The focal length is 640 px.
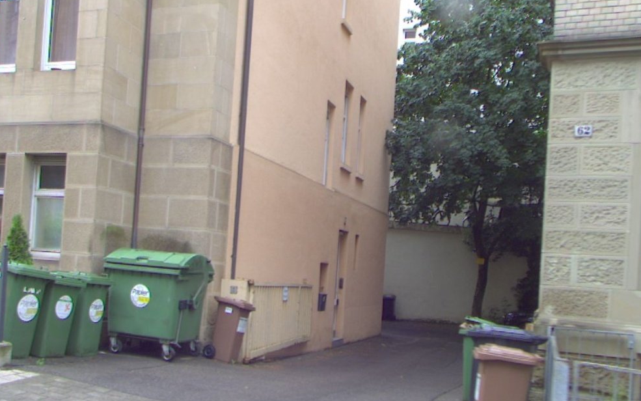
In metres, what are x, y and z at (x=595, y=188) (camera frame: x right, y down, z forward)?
(3.32, -0.13, 7.99)

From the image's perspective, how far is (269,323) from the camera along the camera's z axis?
35.7ft

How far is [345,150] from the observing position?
1695 centimetres

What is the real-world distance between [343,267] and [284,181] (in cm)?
492

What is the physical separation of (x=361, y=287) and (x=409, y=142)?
4402 millimetres

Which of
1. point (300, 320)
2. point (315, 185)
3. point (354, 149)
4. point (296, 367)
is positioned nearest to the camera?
point (296, 367)

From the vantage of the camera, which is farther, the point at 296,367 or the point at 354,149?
the point at 354,149

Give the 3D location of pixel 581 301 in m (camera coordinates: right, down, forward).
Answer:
(3.16, 1.18, 7.90)

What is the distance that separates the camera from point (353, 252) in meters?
17.2

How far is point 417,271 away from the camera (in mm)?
27992

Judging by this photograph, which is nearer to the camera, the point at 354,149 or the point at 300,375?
the point at 300,375

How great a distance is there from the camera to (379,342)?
60.6 ft

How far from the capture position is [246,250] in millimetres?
10832

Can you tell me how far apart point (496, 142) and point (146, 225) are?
1171cm

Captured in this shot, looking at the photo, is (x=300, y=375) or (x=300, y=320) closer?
(x=300, y=375)

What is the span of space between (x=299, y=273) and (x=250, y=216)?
2.73 m

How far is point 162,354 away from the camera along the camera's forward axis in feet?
29.6

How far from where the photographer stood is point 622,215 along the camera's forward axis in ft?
25.8

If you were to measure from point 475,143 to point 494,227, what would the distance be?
873 centimetres

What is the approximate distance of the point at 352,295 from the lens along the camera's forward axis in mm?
17177

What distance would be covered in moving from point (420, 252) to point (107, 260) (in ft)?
67.9

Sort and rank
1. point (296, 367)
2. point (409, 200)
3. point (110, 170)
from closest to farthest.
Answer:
point (110, 170) → point (296, 367) → point (409, 200)

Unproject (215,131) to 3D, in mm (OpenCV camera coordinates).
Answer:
(-1609, -1000, 9804)
